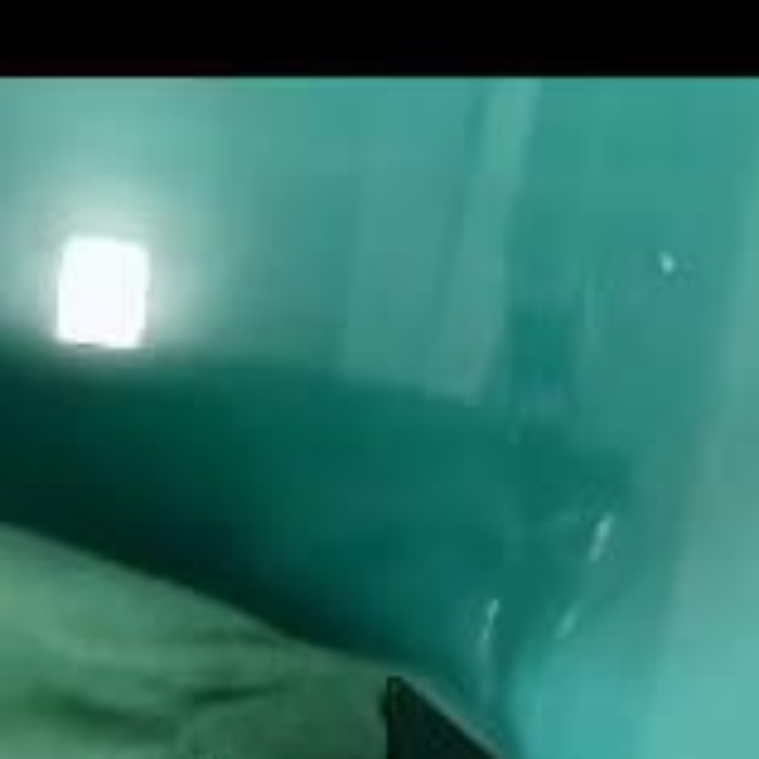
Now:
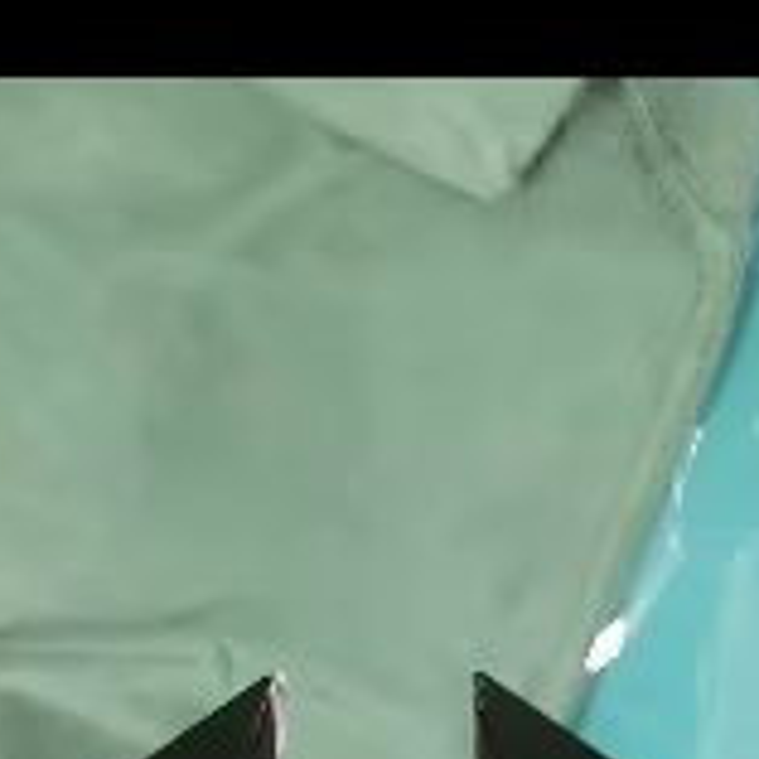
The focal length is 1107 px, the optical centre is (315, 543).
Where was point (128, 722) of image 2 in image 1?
out of view
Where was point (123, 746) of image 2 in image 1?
out of view
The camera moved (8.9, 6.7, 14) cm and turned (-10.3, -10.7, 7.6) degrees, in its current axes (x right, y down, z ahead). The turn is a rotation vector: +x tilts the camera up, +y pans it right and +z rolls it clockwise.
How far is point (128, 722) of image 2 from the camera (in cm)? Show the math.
In image 1: out of view, so can't triangulate
Depth by eye ≈ 36.0 cm
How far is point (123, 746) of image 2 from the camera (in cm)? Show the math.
In image 1: out of view, so can't triangulate
Depth by eye ≈ 36.1 cm
